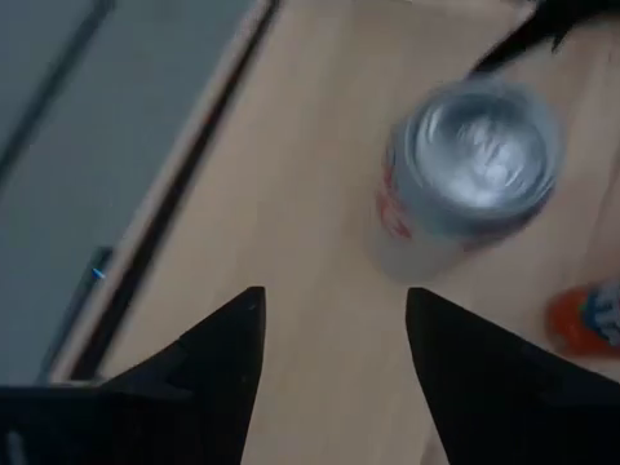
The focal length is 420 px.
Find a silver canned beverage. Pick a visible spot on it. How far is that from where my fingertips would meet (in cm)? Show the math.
Where the fingertips would meet: pixel (340, 309), depth ≈ 11.0 cm
Silver canned beverage: pixel (472, 163), depth ≈ 14.6 cm
Forward = object depth - fingertip depth = 14.6 - 11.0 = 3.6 cm
Right of the fingertips ≈ 5.0 cm
Down from the fingertips ≈ -4.5 cm
Straight-line distance = √(forward² + right² + down²) = √(3.6² + 5.0² + (-4.5)²) = 7.6 cm
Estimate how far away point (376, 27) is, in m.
0.303
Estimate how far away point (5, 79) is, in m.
1.489
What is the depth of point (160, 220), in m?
0.422
